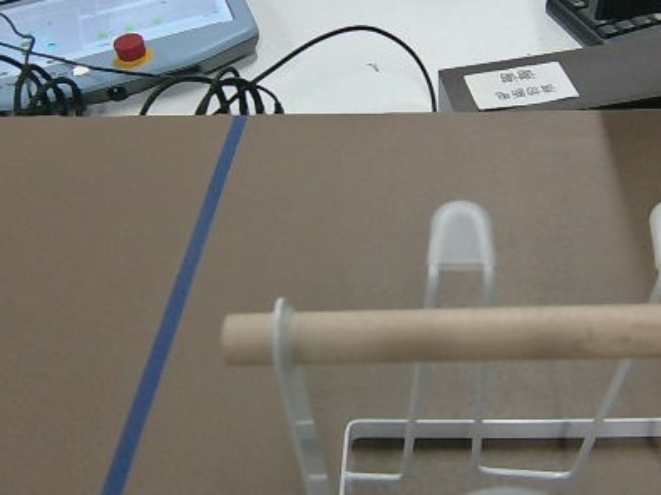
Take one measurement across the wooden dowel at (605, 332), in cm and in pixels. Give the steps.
True span ≈ 1.3 cm
Edge pixels: (605, 304), (606, 356)
Span in pixels = √((606 - 605)² + (356 - 304)²) = 52 px
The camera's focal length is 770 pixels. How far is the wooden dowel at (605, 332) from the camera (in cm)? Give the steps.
Depth = focal length × true span / span in pixels = 770 × 1.3 / 52 = 19.2 cm
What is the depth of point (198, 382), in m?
0.392
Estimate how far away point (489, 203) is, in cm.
47.1
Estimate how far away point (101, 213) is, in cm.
48.7
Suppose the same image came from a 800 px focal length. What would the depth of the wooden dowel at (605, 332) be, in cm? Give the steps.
Depth = focal length × true span / span in pixels = 800 × 1.3 / 52 = 20.0 cm
